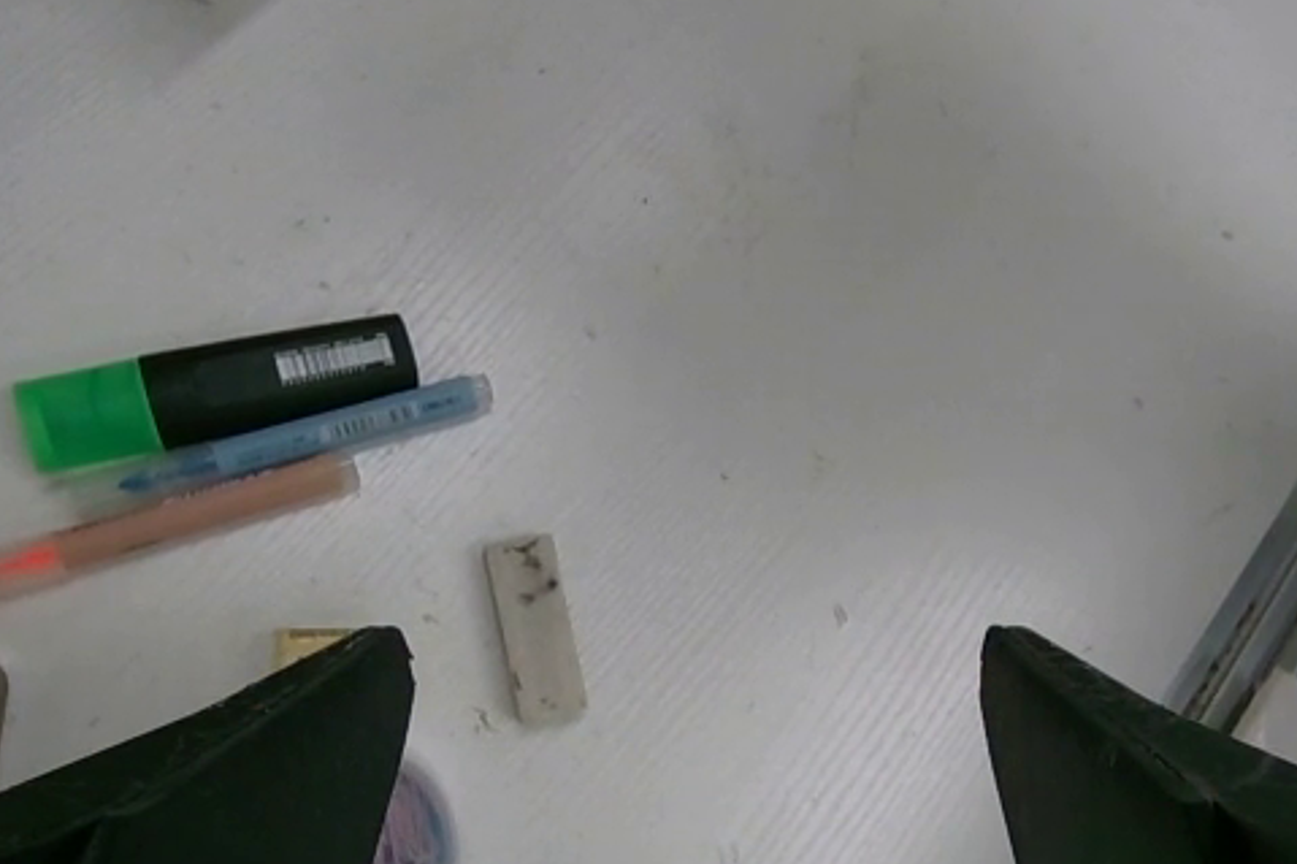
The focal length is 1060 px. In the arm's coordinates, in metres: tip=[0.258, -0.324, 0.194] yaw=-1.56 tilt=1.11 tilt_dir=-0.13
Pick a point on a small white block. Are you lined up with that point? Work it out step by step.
Small white block: at (534, 632)
Going straight down, the gripper lands at: (549, 706)
Offset right in the picture ~ -0.006 m
Offset up in the picture ~ 0.022 m
Picture right, in the arm's axes = (cos(yaw), sin(yaw)) = (cos(-1.56), sin(-1.56)) = (0.011, -1.000)
Picture up, in the arm's axes = (-sin(yaw), cos(yaw)) = (1.000, 0.011)
Move = offset right * picture right + offset up * picture up = -0.006 * (0.011, -1.000) + 0.022 * (1.000, 0.011) = (0.022, 0.006) m
New position = tip + move = (0.258, -0.324) + (0.022, 0.006) = (0.280, -0.318) m
Length of the move = sqrt(0.022**2 + 0.006**2) = 0.023 m
Lined up (within 0.02 m)? 0.023 >= 0.02, so no
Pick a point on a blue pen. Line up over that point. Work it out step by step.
Blue pen: at (315, 434)
Going straight down, the gripper lands at: (549, 706)
Offset right in the picture ~ -0.070 m
Offset up in the picture ~ 0.078 m
Picture right, in the arm's axes = (cos(yaw), sin(yaw)) = (cos(-1.56), sin(-1.56)) = (0.011, -1.000)
Picture up, in the arm's axes = (-sin(yaw), cos(yaw)) = (1.000, 0.011)
Move = offset right * picture right + offset up * picture up = -0.070 * (0.011, -1.000) + 0.078 * (1.000, 0.011) = (0.077, 0.071) m
New position = tip + move = (0.258, -0.324) + (0.077, 0.071) = (0.335, -0.253) m
Length of the move = sqrt(0.077**2 + 0.071**2) = 0.105 m
Lined up before moving (within 0.02 m)? 0.105 >= 0.02, so no
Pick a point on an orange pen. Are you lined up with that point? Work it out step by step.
Orange pen: at (139, 529)
Going straight down, the gripper lands at: (549, 706)
Offset right in the picture ~ -0.114 m
Offset up in the picture ~ 0.047 m
Picture right, in the arm's axes = (cos(yaw), sin(yaw)) = (cos(-1.56), sin(-1.56)) = (0.011, -1.000)
Picture up, in the arm's axes = (-sin(yaw), cos(yaw)) = (1.000, 0.011)
Move = offset right * picture right + offset up * picture up = -0.114 * (0.011, -1.000) + 0.047 * (1.000, 0.011) = (0.046, 0.115) m
New position = tip + move = (0.258, -0.324) + (0.046, 0.115) = (0.304, -0.209) m
Length of the move = sqrt(0.046**2 + 0.115**2) = 0.124 m
Lined up (within 0.02 m)? 0.124 >= 0.02, so no
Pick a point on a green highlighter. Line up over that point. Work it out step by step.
Green highlighter: at (207, 385)
Going straight down, the gripper lands at: (549, 706)
Offset right in the picture ~ -0.099 m
Offset up in the picture ~ 0.088 m
Picture right, in the arm's axes = (cos(yaw), sin(yaw)) = (cos(-1.56), sin(-1.56)) = (0.011, -1.000)
Picture up, in the arm's axes = (-sin(yaw), cos(yaw)) = (1.000, 0.011)
Move = offset right * picture right + offset up * picture up = -0.099 * (0.011, -1.000) + 0.088 * (1.000, 0.011) = (0.087, 0.100) m
New position = tip + move = (0.258, -0.324) + (0.087, 0.100) = (0.345, -0.224) m
Length of the move = sqrt(0.087**2 + 0.100**2) = 0.133 m
Lined up before moving (within 0.02 m)? 0.133 >= 0.02, so no
